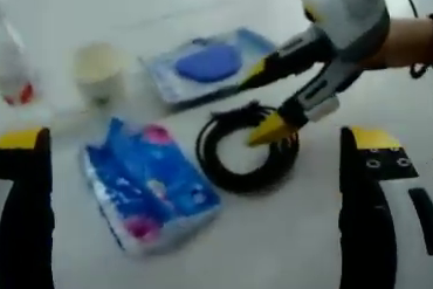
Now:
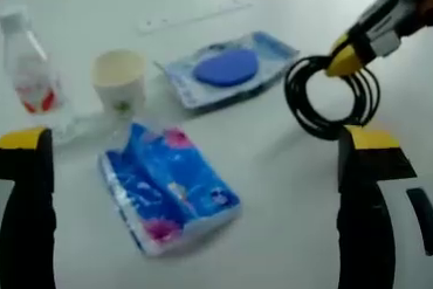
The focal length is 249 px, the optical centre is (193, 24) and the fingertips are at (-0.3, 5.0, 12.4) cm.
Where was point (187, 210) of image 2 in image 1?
[166, 208]
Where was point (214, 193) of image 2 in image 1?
[194, 191]
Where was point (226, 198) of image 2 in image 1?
[206, 197]
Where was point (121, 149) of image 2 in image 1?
[100, 144]
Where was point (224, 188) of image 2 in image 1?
[204, 187]
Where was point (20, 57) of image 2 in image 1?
out of view
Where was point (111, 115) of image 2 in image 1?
[91, 109]
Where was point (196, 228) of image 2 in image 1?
[176, 227]
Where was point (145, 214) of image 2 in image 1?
[125, 211]
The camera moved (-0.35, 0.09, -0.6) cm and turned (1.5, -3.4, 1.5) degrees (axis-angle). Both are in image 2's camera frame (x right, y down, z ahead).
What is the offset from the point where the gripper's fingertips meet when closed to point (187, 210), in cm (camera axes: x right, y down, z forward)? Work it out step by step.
In image 1: (166, 208)
Lens distortion: too large to triangulate
Depth ≈ 16.4 cm
Right of the camera ≈ -0.5 cm
Down from the camera ≈ 15.4 cm
Offset = (right, down, depth) - fingertips = (-0.5, 15.4, 16.4) - (-0.3, 5.0, 12.4) = (-0.2, 10.4, 4.0) cm
If I closed now, would that point be between the fingertips? no
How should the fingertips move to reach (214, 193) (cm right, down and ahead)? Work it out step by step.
In image 1: (194, 191)
Lens distortion: too large to triangulate
Depth ≈ 19.7 cm
Right of the camera ≈ 2.0 cm
Down from the camera ≈ 16.1 cm
Offset = (right, down, depth) - fingertips = (2.0, 16.1, 19.7) - (-0.3, 5.0, 12.4) = (2.3, 11.1, 7.3) cm
If I closed now, would that point be between the fingertips? no
